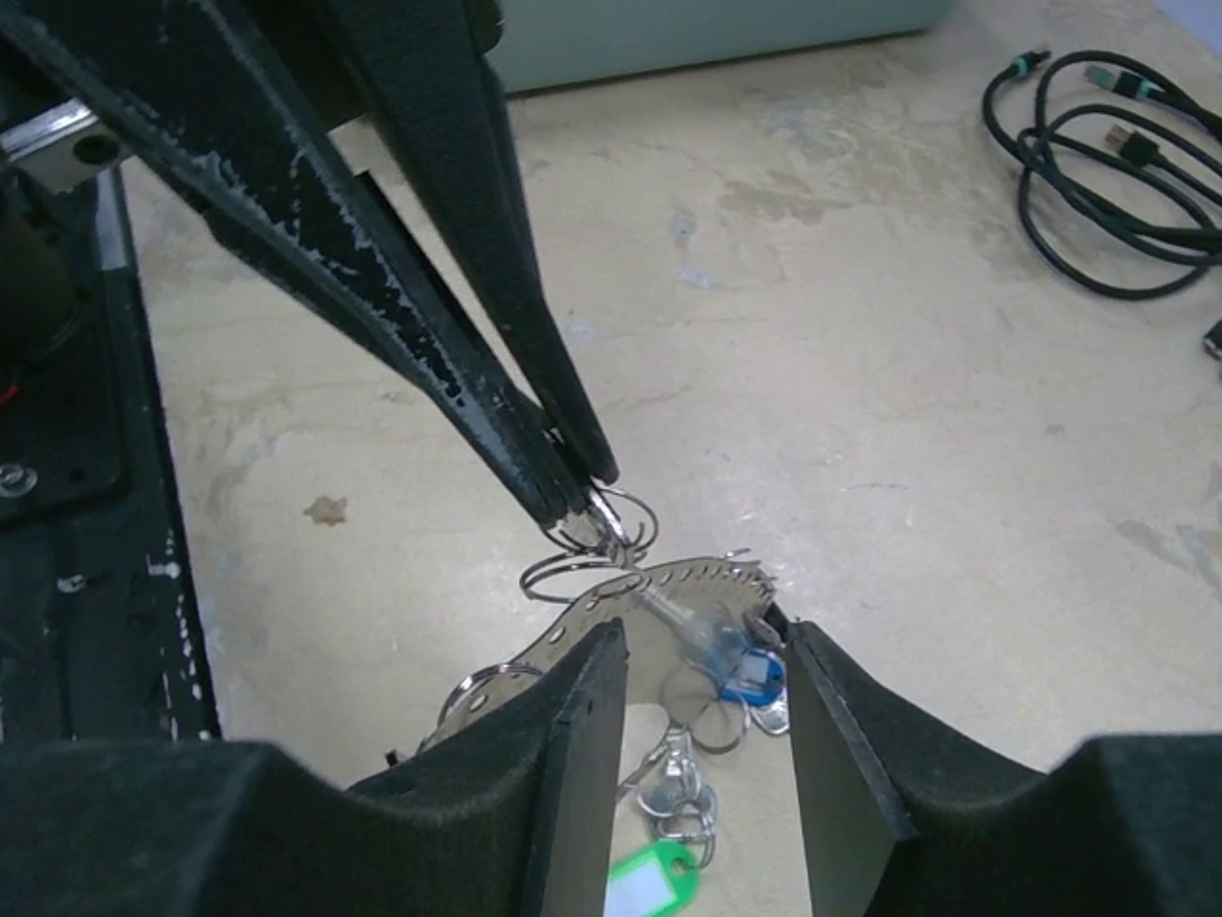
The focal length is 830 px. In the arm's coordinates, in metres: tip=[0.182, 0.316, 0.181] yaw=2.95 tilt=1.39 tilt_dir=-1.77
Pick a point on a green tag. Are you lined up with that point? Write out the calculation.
Green tag: at (653, 874)
Going straight down, the gripper lands at: (667, 805)
Error right in the picture ~ -0.004 m
Error up in the picture ~ -0.022 m
Picture right, in the arm's axes = (cos(yaw), sin(yaw)) = (cos(2.95), sin(2.95)) = (-0.982, 0.190)
Picture up, in the arm's axes = (-sin(yaw), cos(yaw)) = (-0.190, -0.982)
Move = error right * picture right + error up * picture up = -0.004 * (-0.982, 0.190) + (-0.022) * (-0.190, -0.982) = (0.008, 0.021) m
Goal = tip + move = (0.182, 0.316) + (0.008, 0.021) = (0.190, 0.337) m
Length of the move = sqrt(0.008**2 + 0.021**2) = 0.022 m
Lined up (within 0.02 m)? 0.022 >= 0.02, so no
